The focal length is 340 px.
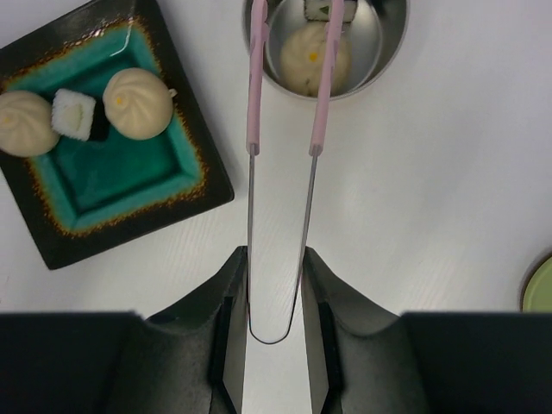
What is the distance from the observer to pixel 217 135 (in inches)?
12.46

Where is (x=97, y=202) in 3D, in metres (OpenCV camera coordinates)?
(-0.179, -0.008, 0.331)

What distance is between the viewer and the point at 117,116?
0.912 feet

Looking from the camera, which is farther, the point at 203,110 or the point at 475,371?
the point at 203,110

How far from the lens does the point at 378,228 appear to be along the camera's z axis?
0.312 metres

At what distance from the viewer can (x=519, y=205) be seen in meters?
0.294

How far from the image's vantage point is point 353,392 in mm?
58

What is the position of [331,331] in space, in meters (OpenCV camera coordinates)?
(0.010, 0.024, 0.067)

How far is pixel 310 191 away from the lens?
310 mm

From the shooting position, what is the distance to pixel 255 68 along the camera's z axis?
145 mm

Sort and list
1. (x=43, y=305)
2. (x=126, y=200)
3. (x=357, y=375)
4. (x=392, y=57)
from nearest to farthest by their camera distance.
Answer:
1. (x=357, y=375)
2. (x=392, y=57)
3. (x=126, y=200)
4. (x=43, y=305)

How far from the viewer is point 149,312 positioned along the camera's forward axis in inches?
13.97

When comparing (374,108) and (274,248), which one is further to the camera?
(274,248)

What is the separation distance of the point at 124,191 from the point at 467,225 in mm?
321

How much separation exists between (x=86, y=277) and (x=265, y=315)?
195mm

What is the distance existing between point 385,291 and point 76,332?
31.8 cm

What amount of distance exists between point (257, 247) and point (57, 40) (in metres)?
0.262
